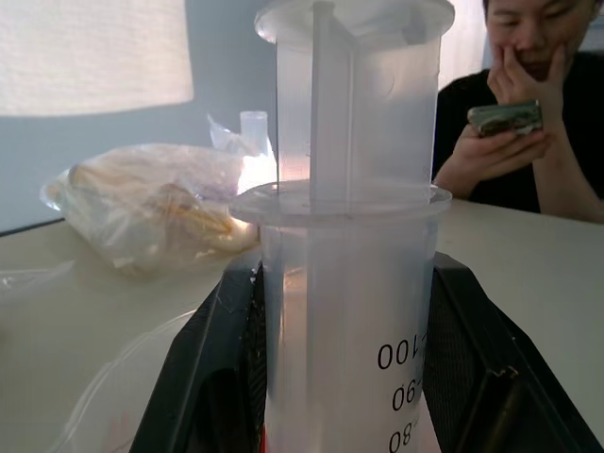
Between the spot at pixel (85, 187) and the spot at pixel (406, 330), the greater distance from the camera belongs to the spot at pixel (85, 187).
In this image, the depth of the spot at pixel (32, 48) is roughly 60 centimeters.
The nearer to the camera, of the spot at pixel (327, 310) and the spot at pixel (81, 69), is the spot at pixel (327, 310).
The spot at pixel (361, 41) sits 7 centimeters from the camera.
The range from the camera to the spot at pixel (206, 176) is 47 centimeters.
